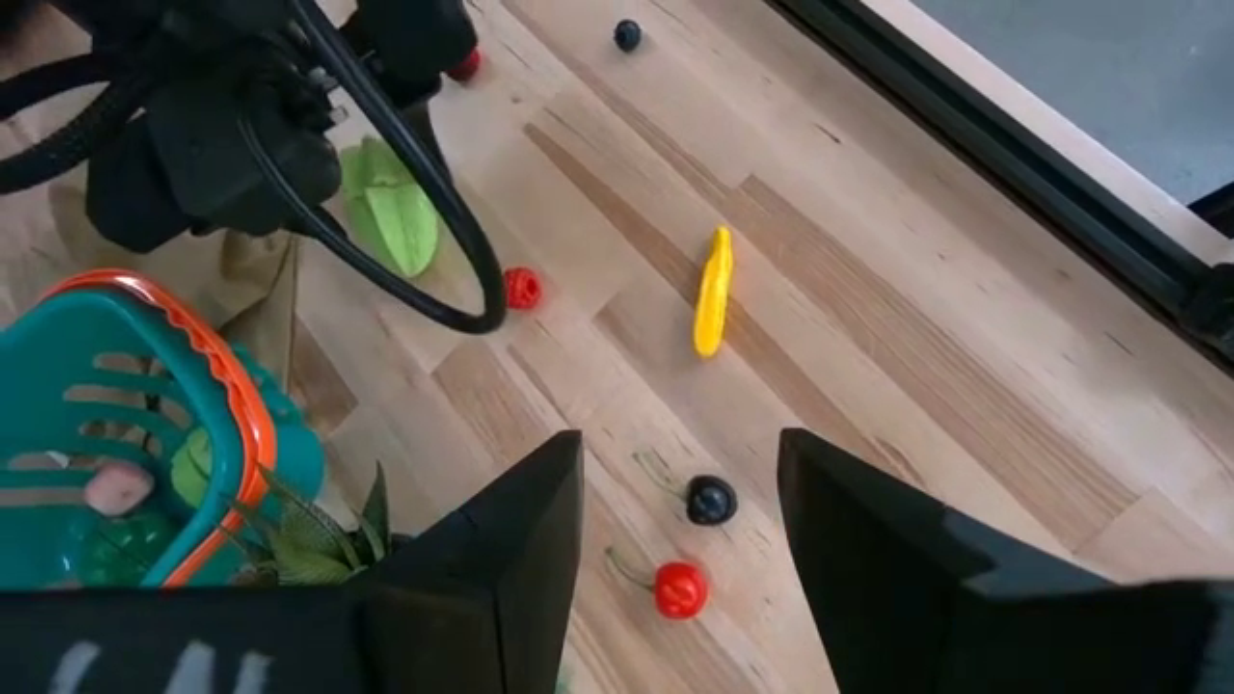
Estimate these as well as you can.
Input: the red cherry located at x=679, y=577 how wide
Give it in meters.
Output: 0.025 meters
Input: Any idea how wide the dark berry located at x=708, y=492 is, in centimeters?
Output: 2.3 centimeters
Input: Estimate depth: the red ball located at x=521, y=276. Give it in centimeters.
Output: 32.9 centimeters
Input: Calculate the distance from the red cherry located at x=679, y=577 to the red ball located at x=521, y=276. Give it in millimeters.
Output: 170 millimeters
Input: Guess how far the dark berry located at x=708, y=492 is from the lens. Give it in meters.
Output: 0.290 meters
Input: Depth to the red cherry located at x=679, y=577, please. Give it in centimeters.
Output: 29.5 centimeters
